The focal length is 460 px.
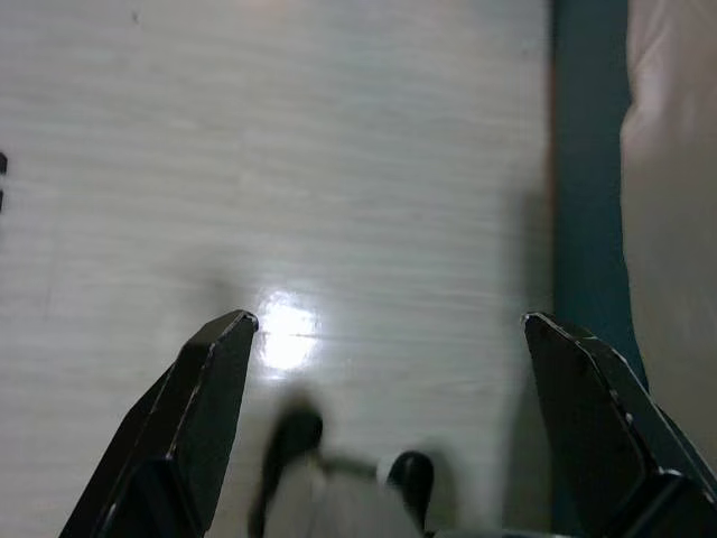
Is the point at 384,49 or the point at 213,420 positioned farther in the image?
the point at 384,49

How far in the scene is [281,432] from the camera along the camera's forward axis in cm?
59.7

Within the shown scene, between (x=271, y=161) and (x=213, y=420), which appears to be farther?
(x=271, y=161)

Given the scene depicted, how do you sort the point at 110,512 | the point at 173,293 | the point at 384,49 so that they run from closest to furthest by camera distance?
the point at 110,512, the point at 173,293, the point at 384,49

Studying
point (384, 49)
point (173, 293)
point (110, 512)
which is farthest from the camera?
point (384, 49)

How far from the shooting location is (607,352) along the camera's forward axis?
3.34 inches

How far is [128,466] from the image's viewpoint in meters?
0.065

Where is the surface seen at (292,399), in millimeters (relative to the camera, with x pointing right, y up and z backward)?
(-92, -176, -610)

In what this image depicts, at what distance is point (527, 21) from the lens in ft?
2.836

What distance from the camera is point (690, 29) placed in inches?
17.94

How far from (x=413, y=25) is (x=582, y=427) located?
34.99 inches

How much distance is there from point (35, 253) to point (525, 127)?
0.804 meters

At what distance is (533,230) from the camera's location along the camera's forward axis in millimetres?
821

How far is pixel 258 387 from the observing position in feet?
1.983

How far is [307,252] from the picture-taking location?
25.68 inches

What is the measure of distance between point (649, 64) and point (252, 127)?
519 mm

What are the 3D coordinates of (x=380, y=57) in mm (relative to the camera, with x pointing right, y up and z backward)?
(33, 376, -818)

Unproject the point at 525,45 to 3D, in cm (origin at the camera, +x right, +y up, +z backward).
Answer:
(31.1, 42.1, -86.3)

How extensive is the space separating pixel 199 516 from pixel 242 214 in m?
0.591

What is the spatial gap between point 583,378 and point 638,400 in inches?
0.41

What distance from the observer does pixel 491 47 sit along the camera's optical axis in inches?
33.65

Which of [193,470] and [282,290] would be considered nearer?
[193,470]
